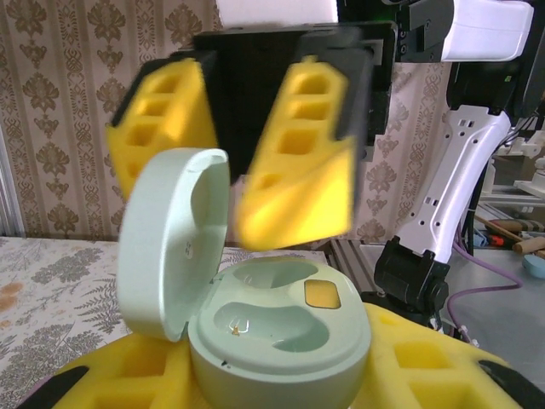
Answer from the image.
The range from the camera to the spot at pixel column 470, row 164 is 0.396 m.
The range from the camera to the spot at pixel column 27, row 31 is 0.609 m.
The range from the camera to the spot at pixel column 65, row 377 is 0.059 m.
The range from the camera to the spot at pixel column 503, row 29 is 0.329 m.
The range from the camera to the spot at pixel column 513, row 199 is 1.105 m.
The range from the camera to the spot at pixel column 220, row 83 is 0.141 m.
